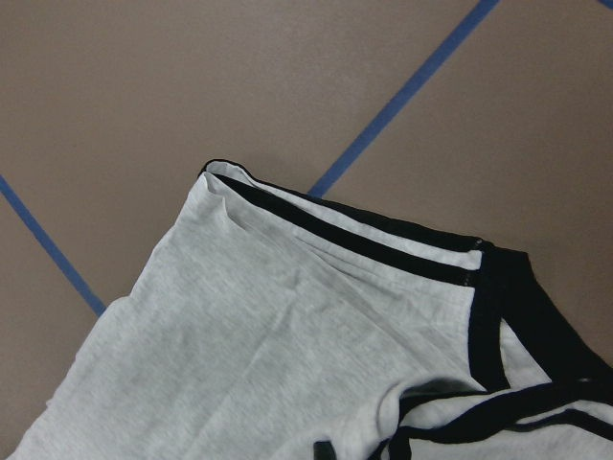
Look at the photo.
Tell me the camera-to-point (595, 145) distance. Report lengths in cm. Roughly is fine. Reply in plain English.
Point (595, 145) has a depth from the camera of 26 cm.

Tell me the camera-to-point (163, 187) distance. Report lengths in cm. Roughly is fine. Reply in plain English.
Point (163, 187) has a depth from the camera of 34 cm.

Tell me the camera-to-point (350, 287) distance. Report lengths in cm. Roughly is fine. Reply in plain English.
Point (350, 287) has a depth from the camera of 29 cm.

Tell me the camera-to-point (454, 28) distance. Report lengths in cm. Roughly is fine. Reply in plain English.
Point (454, 28) has a depth from the camera of 30 cm.

